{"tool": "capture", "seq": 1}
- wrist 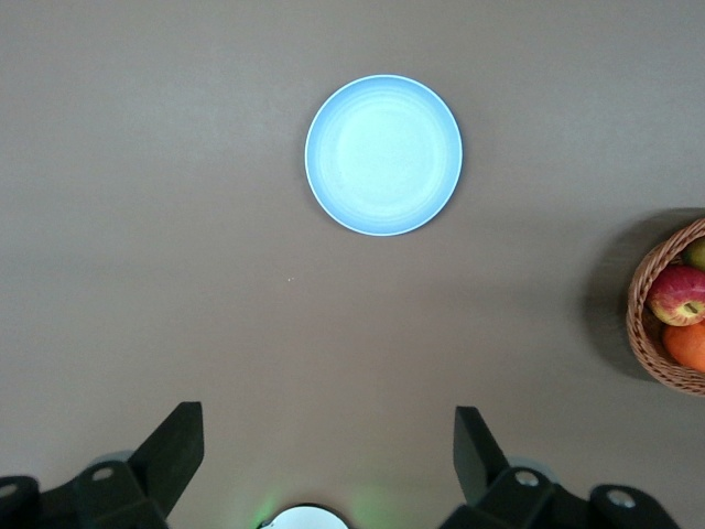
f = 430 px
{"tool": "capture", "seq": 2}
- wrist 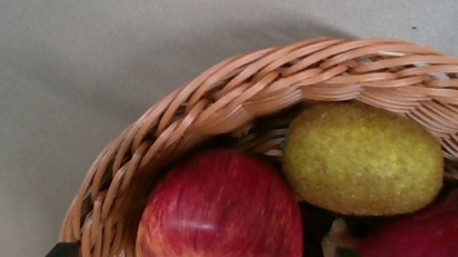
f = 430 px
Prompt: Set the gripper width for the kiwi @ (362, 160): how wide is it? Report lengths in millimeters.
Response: The breadth of the kiwi @ (362, 160) is about 46 mm.

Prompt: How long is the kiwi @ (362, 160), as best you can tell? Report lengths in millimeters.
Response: The object referred to as the kiwi @ (362, 160) is roughly 65 mm long.

